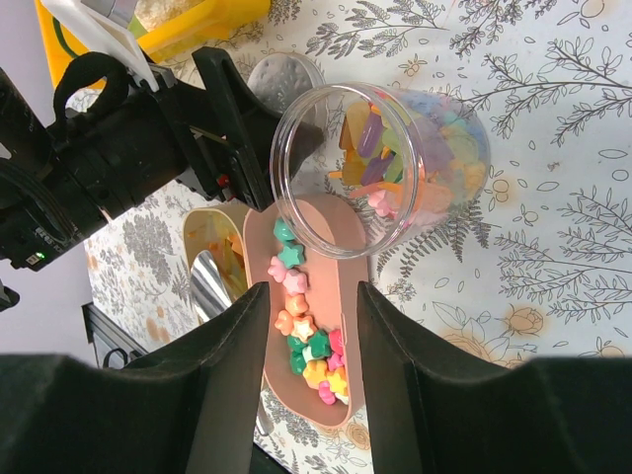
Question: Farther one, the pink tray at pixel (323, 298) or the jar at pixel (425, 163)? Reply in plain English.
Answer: Between the pink tray at pixel (323, 298) and the jar at pixel (425, 163), the greater distance from the camera belongs to the pink tray.

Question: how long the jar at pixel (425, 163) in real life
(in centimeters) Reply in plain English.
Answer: The real-world length of the jar at pixel (425, 163) comes to approximately 12.3 centimeters.

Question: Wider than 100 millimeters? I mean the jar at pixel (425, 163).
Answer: Nope

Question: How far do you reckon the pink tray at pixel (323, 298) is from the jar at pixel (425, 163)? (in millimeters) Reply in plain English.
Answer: The distance separating the pink tray at pixel (323, 298) and the jar at pixel (425, 163) is roughly 191 millimeters.

